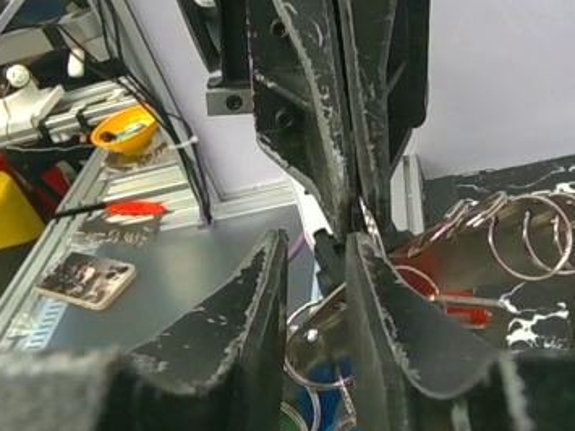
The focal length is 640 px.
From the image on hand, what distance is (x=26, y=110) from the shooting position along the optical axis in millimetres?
1337

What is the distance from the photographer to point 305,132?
0.643ft

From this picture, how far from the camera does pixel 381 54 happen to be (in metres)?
0.16

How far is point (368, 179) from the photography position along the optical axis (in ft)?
0.49

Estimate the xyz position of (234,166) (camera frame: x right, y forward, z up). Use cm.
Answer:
(-7.3, 88.5, 7.0)

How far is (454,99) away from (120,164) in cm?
60.1

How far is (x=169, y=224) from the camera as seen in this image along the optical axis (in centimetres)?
91.2

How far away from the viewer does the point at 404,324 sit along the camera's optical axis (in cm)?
9.0

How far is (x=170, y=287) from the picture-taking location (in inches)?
31.40

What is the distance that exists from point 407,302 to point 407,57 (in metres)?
0.10

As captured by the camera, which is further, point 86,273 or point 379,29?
point 86,273

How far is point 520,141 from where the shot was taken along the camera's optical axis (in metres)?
0.81

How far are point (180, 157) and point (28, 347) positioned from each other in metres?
0.30

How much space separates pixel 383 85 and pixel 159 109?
69.9 cm

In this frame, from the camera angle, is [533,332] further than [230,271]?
No

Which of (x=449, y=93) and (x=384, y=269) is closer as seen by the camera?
(x=384, y=269)

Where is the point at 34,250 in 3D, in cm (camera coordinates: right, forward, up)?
(-37.8, 97.9, -5.0)
